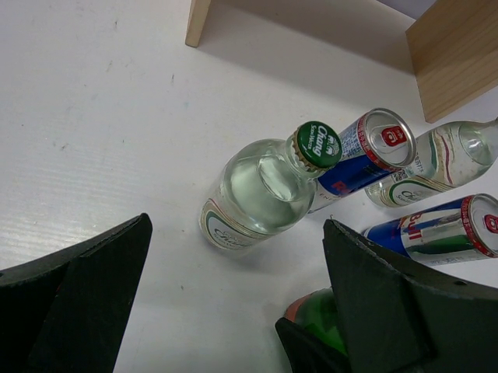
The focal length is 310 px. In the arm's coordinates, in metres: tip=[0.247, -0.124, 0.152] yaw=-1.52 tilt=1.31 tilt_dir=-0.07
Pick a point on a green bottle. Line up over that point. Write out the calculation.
Green bottle: pixel (313, 312)
Going straight down, the gripper lands at: (179, 265)
Error right in the image: about 0.098 m
Error up in the image: about -0.038 m
Image right, in the arm's axes = (cos(yaw), sin(yaw)) = (cos(-1.52), sin(-1.52)) = (0.051, -0.999)
Image up, in the arm's axes = (-sin(yaw), cos(yaw)) = (0.999, 0.051)
Move = error right * image right + error up * image up = 0.098 * (0.051, -0.999) + (-0.038) * (0.999, 0.051) = (-0.033, -0.100) m
New position = tip + move = (0.247, -0.124) + (-0.033, -0.100) = (0.214, -0.224) m
Length of the move = sqrt((-0.033)^2 + (-0.100)^2) = 0.105 m
Already lined up (within 0.02 m)? 0.105 >= 0.02, so no
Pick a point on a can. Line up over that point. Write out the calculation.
Can: pixel (455, 231)
Going straight down, the gripper lands at: (179, 265)
Error right in the image: about 0.197 m
Error up in the image: about 0.023 m
Image right, in the arm's axes = (cos(yaw), sin(yaw)) = (cos(-1.52), sin(-1.52)) = (0.051, -0.999)
Image up, in the arm's axes = (-sin(yaw), cos(yaw)) = (0.999, 0.051)
Move = error right * image right + error up * image up = 0.197 * (0.051, -0.999) + 0.023 * (0.999, 0.051) = (0.033, -0.196) m
New position = tip + move = (0.247, -0.124) + (0.033, -0.196) = (0.280, -0.320) m
Length of the move = sqrt(0.033^2 + (-0.196)^2) = 0.199 m
Already lined up (within 0.02 m)? 0.199 >= 0.02, so no
